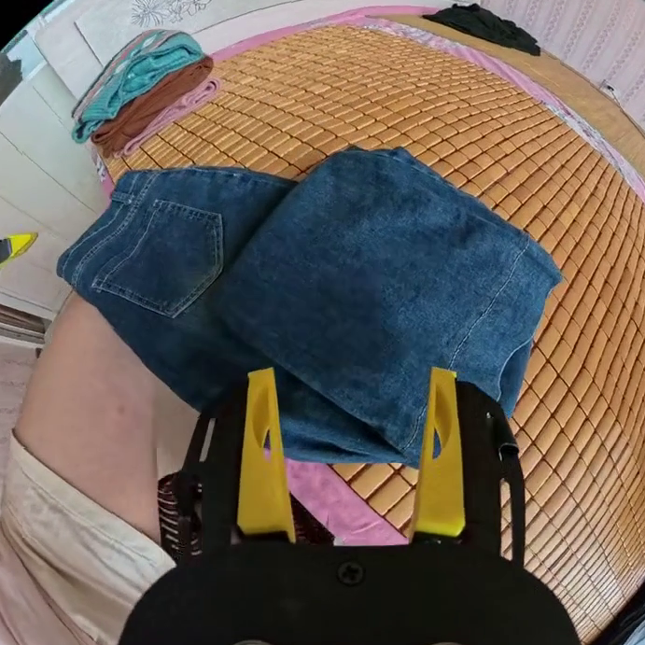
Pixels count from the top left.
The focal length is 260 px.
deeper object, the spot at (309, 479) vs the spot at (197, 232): the spot at (197, 232)
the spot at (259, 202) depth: 0.257 m
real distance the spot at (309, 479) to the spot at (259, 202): 0.265 m
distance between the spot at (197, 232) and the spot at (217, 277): 0.063 m
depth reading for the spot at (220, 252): 0.244 m
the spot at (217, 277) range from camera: 0.235 m
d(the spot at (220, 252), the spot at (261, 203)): 0.064 m
